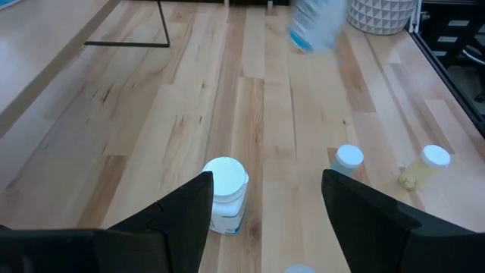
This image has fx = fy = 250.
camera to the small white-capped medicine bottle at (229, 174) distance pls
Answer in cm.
21.3
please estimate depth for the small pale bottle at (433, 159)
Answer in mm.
255
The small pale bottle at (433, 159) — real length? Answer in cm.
6.5
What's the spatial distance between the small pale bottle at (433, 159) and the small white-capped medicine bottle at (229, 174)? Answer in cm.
21.5
